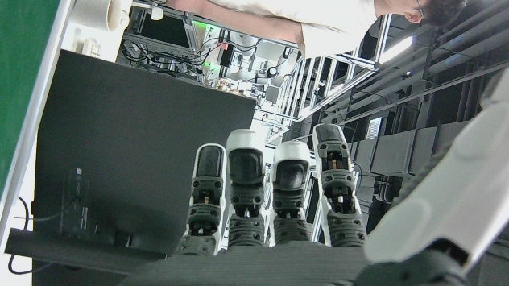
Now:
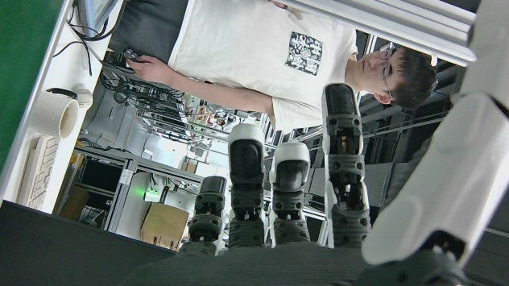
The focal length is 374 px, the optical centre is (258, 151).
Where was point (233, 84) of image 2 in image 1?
[262, 12]
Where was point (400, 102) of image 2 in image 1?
[431, 19]
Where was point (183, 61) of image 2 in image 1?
out of view
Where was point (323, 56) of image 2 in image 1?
out of view
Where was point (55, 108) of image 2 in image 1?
out of view
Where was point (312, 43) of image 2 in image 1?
out of view
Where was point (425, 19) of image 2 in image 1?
out of view
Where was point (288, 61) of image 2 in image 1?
out of view
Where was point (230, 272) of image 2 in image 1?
on the gripper
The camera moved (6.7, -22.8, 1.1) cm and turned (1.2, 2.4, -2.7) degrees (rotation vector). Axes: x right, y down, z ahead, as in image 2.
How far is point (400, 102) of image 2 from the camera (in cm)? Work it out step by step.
Same point in image 1: (431, 19)
Lens distortion: small
Corrected for the turn = (431, 19) rotated by (-1.2, -2.4, 2.7) degrees = (417, 38)
Shift in y = 38 - 102 = -64 px
Pixels from centre = 38 - 151 = -113 px
Depth = (focal length × move down - pixels from centre × move ahead) / shift = (374 × (-22.8) - (-113) × 1.1) / (-64) = (-8527.2 - (-124.3)) / (-64) = -8402.9 / (-64) = 131.3 cm
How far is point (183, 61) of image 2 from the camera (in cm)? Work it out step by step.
Same point in image 1: out of view, so can't triangulate
Estimated depth ≈ 121.5 cm
